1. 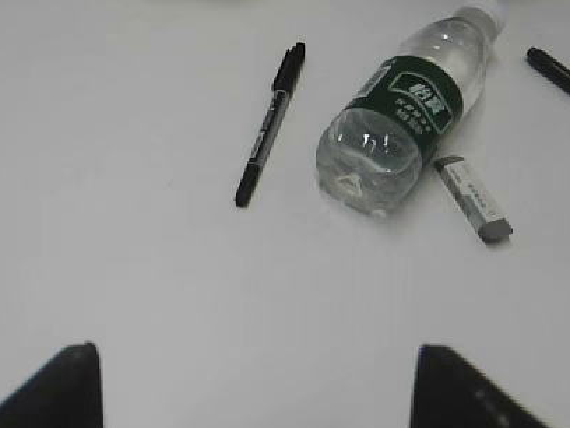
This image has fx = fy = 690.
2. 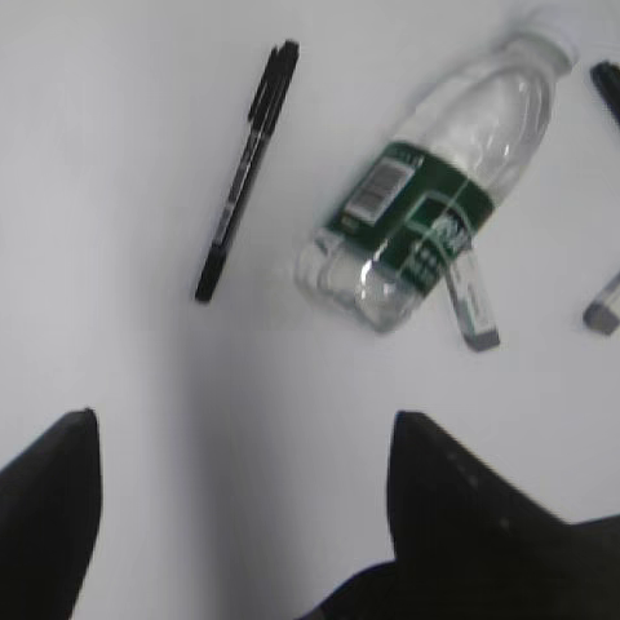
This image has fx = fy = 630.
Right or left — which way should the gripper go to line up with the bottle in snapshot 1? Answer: Right.
